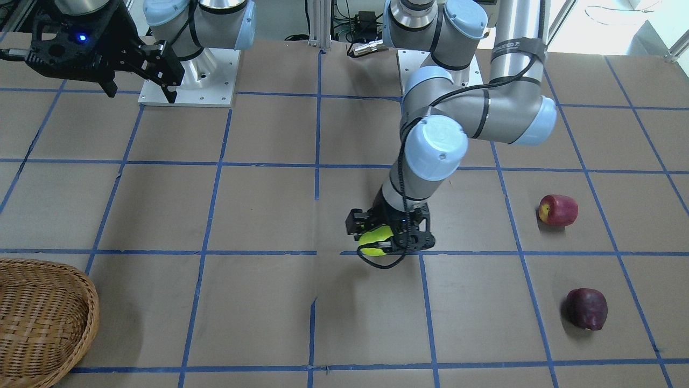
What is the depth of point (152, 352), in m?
0.734
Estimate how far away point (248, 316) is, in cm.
77.7
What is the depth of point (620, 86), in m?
1.167
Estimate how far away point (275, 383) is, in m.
0.716
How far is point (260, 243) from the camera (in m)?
0.860
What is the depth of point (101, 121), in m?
1.006
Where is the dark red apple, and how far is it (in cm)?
(588, 307), 75.0 cm
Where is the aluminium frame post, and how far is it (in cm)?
(319, 11), 109.0 cm
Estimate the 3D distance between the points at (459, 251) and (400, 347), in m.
0.261
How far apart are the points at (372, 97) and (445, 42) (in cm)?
24.8
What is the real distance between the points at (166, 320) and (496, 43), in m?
0.793
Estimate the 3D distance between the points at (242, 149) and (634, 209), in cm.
101.6
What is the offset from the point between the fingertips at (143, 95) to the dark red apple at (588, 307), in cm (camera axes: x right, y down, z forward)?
79.7, 37.8, 17.0
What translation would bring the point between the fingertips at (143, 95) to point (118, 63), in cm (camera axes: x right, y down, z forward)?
1.4, -1.8, -8.7
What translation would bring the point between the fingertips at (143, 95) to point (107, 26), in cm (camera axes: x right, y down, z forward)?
3.8, -4.0, -14.7
